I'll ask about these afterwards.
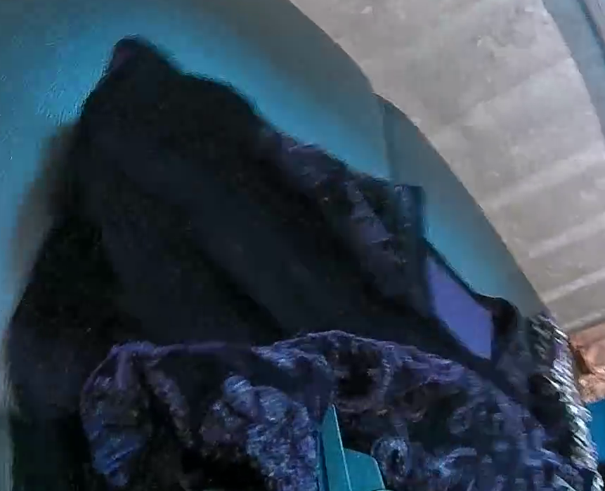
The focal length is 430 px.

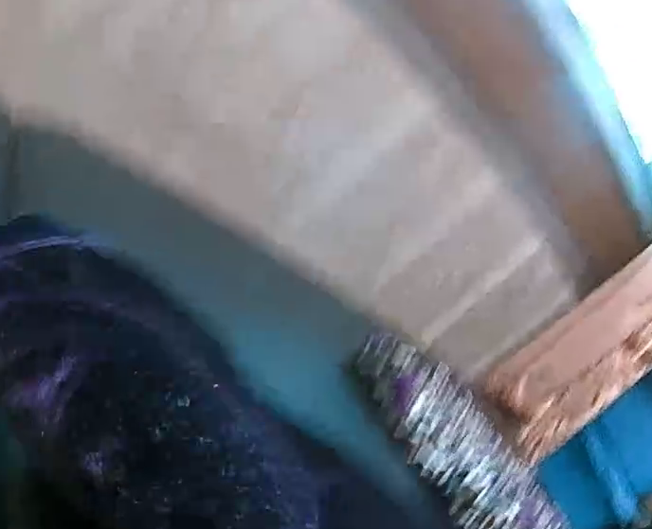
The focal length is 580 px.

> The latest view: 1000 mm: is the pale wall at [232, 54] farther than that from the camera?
no
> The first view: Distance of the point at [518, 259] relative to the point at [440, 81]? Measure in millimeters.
It comes to 456 mm.
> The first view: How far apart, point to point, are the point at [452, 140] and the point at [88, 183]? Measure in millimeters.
I get 638 mm.
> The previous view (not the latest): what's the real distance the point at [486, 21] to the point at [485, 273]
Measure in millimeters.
I get 353 mm.
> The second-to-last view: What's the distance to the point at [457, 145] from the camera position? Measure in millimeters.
The depth is 664 mm.
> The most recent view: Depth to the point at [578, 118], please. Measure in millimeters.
Estimated at 858 mm.
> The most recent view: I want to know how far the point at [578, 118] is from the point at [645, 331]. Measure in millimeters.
I'd say 366 mm.
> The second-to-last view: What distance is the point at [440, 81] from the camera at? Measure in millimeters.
I'd estimate 586 mm.
